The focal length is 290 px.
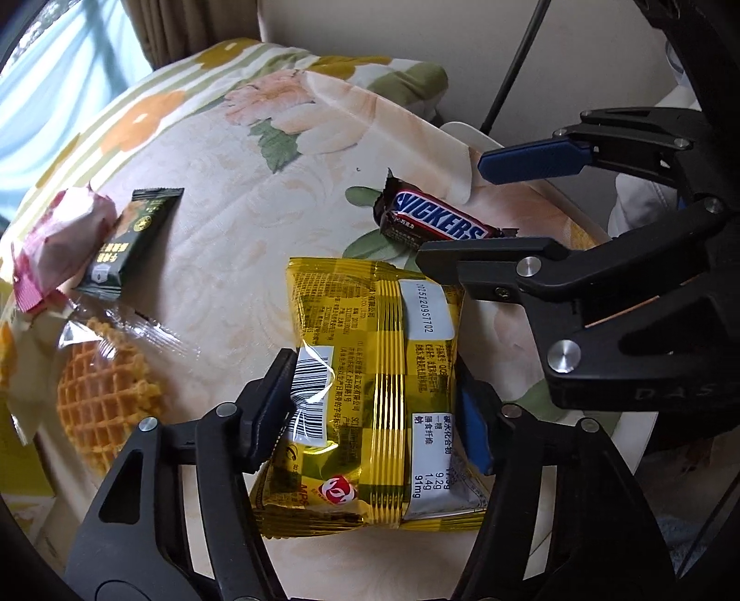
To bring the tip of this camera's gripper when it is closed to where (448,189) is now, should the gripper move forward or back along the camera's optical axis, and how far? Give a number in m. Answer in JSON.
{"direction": "forward", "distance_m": 0.038}

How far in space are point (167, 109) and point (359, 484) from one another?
86.5cm

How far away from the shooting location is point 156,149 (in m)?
0.187

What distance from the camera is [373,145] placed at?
18.2 centimetres

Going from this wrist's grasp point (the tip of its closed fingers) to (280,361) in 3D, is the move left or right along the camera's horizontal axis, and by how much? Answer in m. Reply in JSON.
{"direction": "left", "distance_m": 0.032}

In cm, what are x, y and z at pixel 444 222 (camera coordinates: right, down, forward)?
(3.7, -3.0, 13.7)

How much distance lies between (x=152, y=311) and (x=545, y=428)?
0.626 feet

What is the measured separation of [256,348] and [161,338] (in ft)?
0.195

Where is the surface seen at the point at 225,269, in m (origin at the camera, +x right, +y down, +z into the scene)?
(-0.079, -0.007, 0.141)

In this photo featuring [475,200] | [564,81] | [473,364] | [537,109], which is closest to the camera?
[473,364]

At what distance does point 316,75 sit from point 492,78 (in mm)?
483

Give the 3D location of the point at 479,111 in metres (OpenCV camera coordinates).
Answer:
(0.263, -0.409, 0.555)

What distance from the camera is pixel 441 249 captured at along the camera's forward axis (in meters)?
0.093

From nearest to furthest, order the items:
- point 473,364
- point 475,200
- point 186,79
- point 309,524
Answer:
point 309,524 → point 473,364 → point 475,200 → point 186,79

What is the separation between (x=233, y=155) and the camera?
0.179 metres

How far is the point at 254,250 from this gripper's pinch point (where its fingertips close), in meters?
0.083

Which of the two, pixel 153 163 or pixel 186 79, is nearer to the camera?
pixel 153 163

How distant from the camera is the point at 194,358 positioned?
0.121m

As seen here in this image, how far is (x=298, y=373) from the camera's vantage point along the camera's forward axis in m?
0.092

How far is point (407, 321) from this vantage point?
0.103 m

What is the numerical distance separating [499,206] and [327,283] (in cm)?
11.4

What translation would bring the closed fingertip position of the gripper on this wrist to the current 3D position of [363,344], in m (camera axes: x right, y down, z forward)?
(-0.002, -0.014, -0.035)

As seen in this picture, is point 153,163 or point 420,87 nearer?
point 153,163

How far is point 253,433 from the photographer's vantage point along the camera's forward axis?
6.6cm

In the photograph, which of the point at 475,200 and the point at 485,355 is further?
the point at 475,200

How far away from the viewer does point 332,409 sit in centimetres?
8.1
